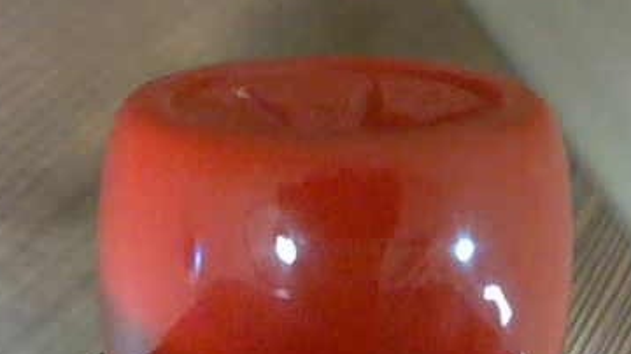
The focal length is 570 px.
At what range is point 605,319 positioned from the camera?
198mm

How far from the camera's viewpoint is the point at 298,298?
0.06 m

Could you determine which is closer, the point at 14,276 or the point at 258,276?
the point at 258,276

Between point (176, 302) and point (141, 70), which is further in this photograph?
point (141, 70)

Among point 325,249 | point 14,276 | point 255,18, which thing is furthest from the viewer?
point 255,18

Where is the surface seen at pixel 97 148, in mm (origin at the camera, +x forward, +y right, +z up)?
(136, -51, 7)

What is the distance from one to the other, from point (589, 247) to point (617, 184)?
2.4 cm

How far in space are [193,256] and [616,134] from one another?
161 millimetres

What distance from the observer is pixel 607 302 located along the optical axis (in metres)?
0.20

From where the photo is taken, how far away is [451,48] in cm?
18.1

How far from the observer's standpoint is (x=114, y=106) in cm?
13.7

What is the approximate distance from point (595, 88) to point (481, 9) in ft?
0.14

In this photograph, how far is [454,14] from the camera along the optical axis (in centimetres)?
18.2

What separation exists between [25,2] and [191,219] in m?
0.09

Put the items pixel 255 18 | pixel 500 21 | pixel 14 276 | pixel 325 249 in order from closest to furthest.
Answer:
1. pixel 325 249
2. pixel 14 276
3. pixel 255 18
4. pixel 500 21

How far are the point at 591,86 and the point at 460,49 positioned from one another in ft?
0.14

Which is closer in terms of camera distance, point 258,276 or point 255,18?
point 258,276

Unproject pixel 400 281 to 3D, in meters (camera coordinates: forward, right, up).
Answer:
(0.065, 0.010, -0.012)

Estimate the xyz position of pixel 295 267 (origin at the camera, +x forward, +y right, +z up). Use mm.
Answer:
(64, -2, -10)

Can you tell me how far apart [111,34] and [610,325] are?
187 millimetres

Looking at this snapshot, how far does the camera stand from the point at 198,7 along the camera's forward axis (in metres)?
0.15

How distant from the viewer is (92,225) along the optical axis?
135mm

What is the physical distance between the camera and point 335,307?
64 millimetres
